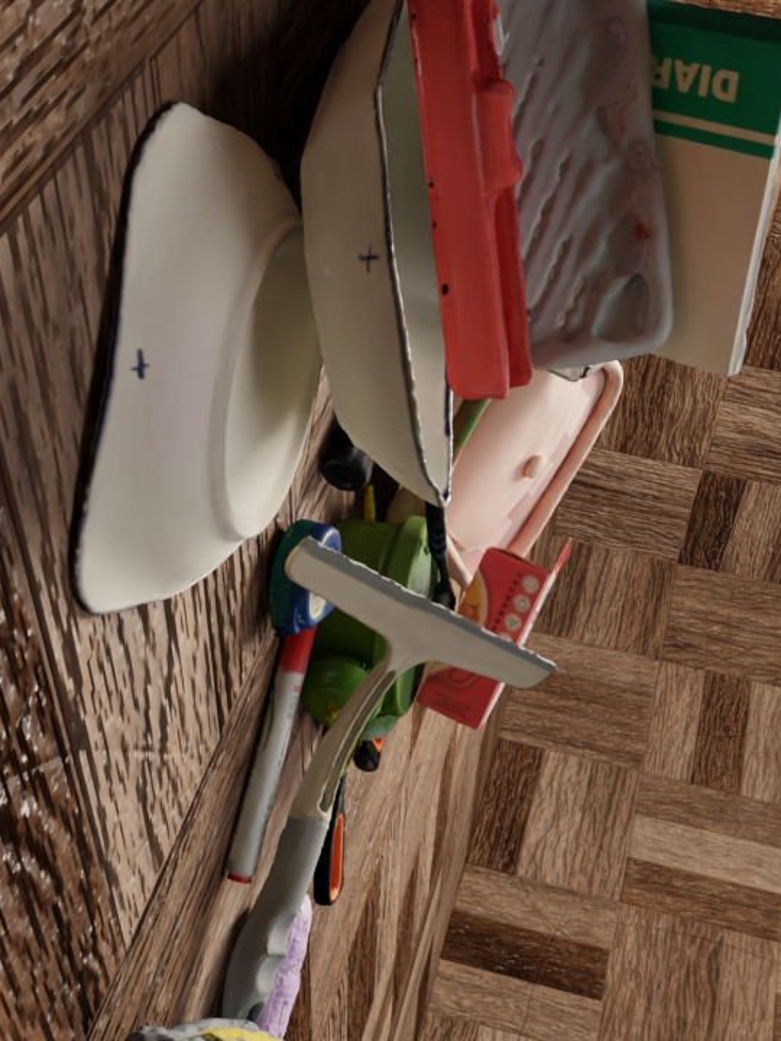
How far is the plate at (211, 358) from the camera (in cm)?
46.2
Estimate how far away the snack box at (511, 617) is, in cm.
82.9
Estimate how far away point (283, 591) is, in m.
0.638
